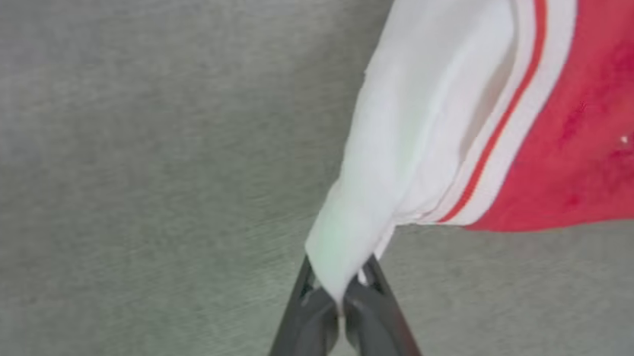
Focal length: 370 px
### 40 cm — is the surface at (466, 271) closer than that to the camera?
yes

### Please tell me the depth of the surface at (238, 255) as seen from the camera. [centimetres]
That's 17.5 cm.

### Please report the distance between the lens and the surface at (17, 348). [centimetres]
The depth is 16.5 cm.

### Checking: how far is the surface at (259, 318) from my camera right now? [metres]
I'd estimate 0.176 m.

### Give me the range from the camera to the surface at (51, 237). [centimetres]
Close to 16.6 cm.

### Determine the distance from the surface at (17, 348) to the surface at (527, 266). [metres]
Just about 0.246 m.

